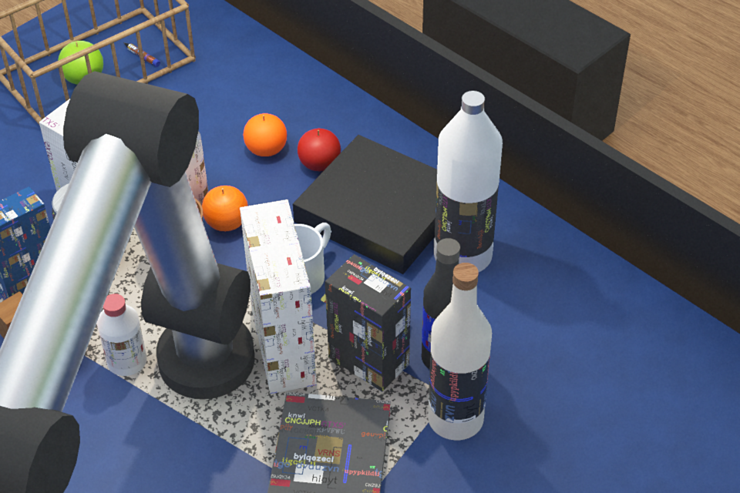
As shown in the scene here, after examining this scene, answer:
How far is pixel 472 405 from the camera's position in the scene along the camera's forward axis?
1.771m

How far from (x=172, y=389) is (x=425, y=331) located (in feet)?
1.174

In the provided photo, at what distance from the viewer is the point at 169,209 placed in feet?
5.124

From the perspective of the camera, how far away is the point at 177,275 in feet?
5.514

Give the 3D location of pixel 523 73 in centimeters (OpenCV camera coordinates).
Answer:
(34.3, -38.6, 303.0)

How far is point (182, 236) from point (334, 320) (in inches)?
12.03

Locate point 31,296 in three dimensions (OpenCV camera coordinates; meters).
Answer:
(-0.341, 0.051, 1.366)

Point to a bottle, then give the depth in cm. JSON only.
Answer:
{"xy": [469, 182], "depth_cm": 187.3}

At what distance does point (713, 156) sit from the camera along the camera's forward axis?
3.151m

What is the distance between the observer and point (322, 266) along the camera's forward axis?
6.511 ft

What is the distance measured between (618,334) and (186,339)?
0.614m

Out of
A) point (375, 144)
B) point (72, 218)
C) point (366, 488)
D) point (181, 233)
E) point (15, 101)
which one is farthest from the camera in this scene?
point (15, 101)

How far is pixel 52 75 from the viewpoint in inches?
91.61

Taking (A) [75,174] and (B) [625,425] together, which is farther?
(B) [625,425]

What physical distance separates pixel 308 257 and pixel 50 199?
0.429 metres

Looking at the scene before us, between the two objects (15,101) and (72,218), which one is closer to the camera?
(72,218)

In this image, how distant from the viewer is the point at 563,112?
118.30 inches

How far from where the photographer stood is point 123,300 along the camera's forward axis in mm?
1825
